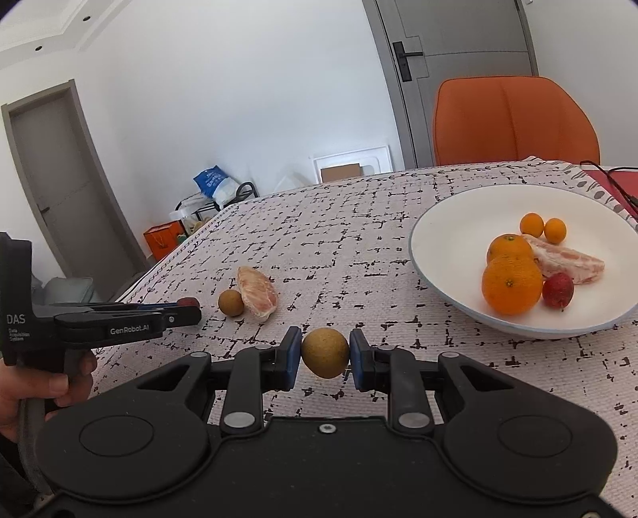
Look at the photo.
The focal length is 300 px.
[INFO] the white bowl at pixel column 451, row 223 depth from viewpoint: 25.5 cm
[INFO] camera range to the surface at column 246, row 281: 25.9 cm
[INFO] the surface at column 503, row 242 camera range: 19.0 cm
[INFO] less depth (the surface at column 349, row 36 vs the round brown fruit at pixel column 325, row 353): The round brown fruit at pixel column 325, row 353
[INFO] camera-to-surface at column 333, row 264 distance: 29.7 cm
